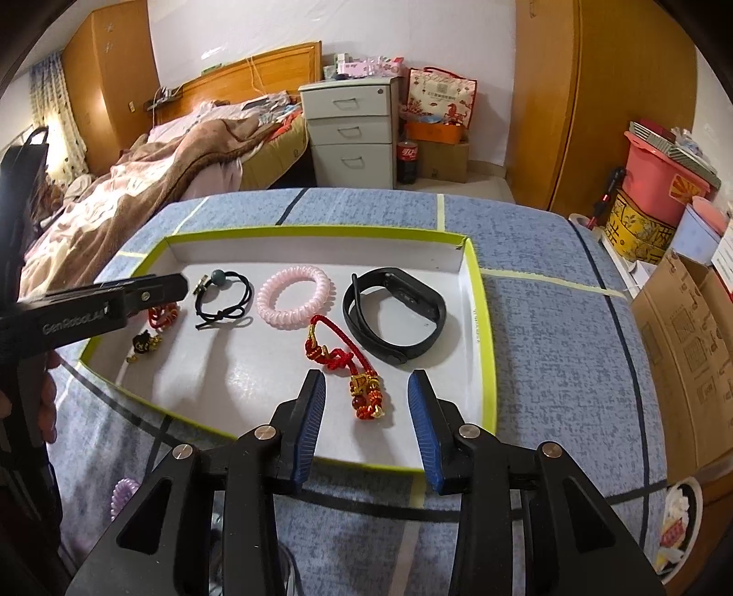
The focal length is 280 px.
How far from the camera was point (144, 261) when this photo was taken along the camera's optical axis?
201mm

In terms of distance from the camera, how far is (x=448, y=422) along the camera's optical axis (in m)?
0.084

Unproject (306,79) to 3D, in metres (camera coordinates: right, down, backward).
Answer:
(-0.317, -1.256, -1.149)

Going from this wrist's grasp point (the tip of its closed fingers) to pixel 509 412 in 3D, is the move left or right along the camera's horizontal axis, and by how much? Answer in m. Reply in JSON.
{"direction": "right", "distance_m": 0.078}

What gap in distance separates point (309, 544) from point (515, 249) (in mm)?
256

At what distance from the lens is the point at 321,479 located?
11.9 cm

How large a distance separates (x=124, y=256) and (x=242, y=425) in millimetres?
312

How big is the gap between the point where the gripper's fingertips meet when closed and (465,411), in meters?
0.056

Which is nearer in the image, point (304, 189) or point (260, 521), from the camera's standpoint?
point (260, 521)

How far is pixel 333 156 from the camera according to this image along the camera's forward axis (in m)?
1.172

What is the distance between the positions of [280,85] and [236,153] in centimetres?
84.6

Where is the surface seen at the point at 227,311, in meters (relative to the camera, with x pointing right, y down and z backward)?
(-0.096, 0.002, -0.181)

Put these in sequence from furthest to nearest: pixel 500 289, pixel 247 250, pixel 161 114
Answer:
pixel 161 114 > pixel 247 250 > pixel 500 289

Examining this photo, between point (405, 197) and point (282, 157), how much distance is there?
3.133 feet

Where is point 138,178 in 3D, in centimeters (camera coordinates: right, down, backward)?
(-90.1, -51.6, -76.1)

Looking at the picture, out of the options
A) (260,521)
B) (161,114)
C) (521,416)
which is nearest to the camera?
(260,521)

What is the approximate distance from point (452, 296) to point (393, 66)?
1435 millimetres

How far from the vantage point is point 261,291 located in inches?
7.50

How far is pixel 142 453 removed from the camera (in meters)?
0.121

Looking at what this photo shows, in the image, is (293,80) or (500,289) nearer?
(500,289)

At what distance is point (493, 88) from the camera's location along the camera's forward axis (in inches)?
41.48

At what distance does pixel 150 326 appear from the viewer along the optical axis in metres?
0.180

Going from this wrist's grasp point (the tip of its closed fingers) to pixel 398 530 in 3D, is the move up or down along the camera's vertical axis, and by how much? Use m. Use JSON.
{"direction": "down", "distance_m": 0.066}

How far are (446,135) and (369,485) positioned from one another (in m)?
1.485

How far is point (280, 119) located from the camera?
3.508ft

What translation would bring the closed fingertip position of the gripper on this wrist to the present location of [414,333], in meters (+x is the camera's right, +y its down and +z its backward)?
(0.030, -0.021, -0.042)

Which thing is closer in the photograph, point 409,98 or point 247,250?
point 247,250
